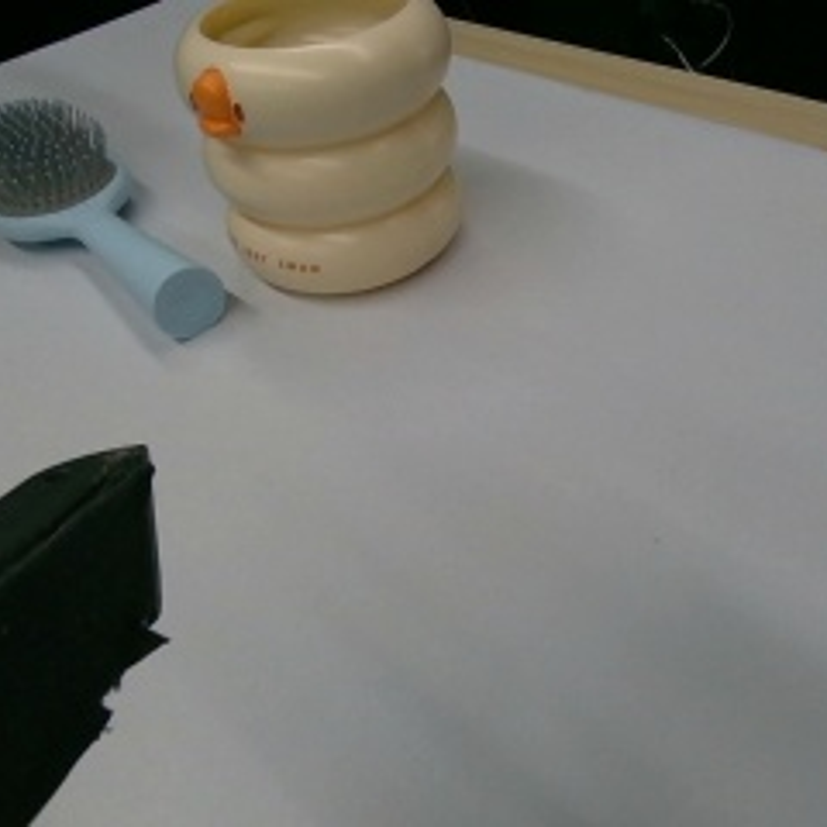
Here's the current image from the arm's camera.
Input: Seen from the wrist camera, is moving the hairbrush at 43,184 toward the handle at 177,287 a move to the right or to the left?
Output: right
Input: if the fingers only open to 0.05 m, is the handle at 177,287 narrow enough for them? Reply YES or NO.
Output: YES
